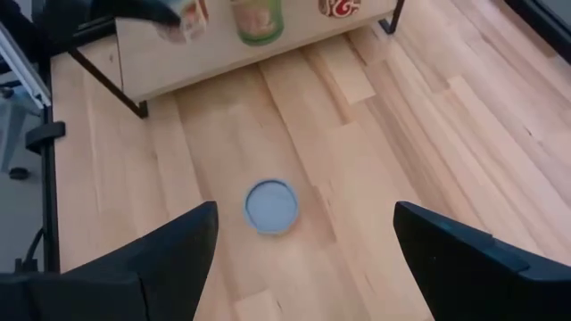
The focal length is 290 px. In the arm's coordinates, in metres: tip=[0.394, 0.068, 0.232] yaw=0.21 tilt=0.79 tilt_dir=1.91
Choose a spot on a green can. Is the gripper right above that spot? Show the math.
Green can: pixel (259, 17)
Going straight down, the gripper lands at: (320, 265)
Offset right in the image ≈ -0.059 m
Offset up in the image ≈ 0.284 m
Image right, in the arm's axes = (cos(yaw), sin(yaw)) = (cos(0.21), sin(0.21)) = (0.978, 0.208)
Image up, in the arm's axes = (-sin(yaw), cos(yaw)) = (-0.208, 0.978)
Move = offset right × image right + offset up × image up = -0.059 × (0.978, 0.208) + 0.284 × (-0.208, 0.978) = (-0.117, 0.265) m
Target = tip + move = (0.394, 0.068) + (-0.117, 0.265) = (0.277, 0.333) m
Distance to move = √((-0.117)² + 0.265²) = 0.290 m
Lined up (within 0.02 m)? 0.290 ≥ 0.02, so no
